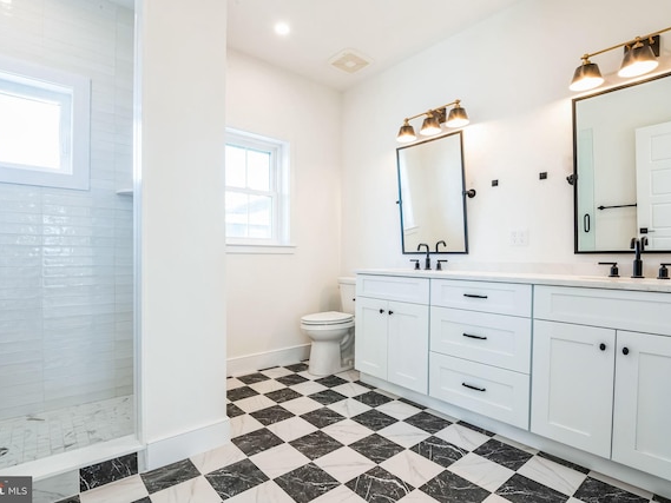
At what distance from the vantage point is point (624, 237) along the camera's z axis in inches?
75.5

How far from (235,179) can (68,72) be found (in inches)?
50.0

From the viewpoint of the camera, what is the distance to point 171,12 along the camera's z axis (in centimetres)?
165

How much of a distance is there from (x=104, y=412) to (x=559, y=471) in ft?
8.04

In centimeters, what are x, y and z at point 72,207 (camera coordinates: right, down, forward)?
(-165, -27, 218)

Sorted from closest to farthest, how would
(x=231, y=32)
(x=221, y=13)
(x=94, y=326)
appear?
1. (x=221, y=13)
2. (x=94, y=326)
3. (x=231, y=32)

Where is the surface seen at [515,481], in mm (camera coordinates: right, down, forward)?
(779, 995, 1552)

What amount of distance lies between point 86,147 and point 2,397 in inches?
60.6

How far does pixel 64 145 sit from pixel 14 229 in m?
0.59

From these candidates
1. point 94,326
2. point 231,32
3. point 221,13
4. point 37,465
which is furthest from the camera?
point 231,32

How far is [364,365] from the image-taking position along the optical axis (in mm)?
2652

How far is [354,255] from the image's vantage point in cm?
349

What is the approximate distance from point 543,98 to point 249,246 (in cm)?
232

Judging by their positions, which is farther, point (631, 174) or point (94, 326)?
point (94, 326)

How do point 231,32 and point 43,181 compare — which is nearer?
point 43,181

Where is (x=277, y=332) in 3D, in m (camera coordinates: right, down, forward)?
(-0.52, 0.72, 3.14)

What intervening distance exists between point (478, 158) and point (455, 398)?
64.2 inches

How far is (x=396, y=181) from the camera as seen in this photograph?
311 cm

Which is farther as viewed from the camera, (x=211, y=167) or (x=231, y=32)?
(x=231, y=32)

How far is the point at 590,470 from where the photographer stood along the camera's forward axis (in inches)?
64.2

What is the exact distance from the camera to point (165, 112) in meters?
1.65

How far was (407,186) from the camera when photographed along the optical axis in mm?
2991

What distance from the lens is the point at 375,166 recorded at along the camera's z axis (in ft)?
10.8
